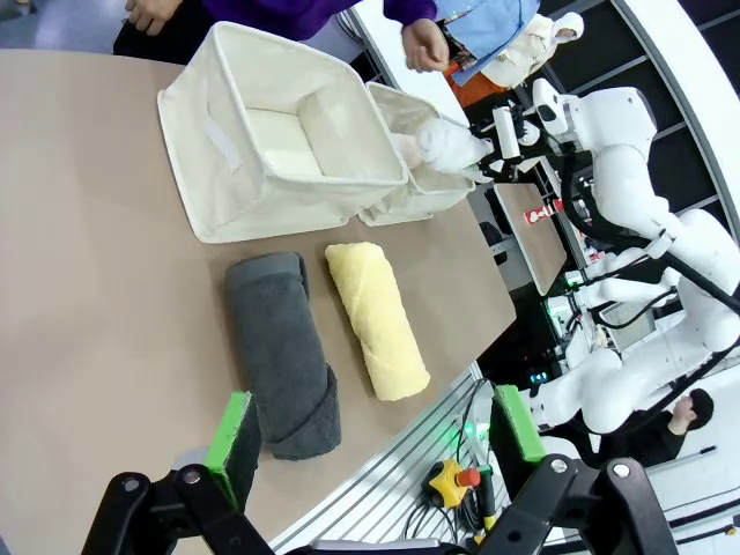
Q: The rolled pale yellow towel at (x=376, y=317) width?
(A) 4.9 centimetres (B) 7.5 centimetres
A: B
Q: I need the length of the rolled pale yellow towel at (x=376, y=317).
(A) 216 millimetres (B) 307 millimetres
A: A
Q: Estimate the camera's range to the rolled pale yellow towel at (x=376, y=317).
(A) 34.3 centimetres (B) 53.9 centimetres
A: B
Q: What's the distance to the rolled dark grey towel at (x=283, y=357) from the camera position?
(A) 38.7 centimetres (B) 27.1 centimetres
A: A
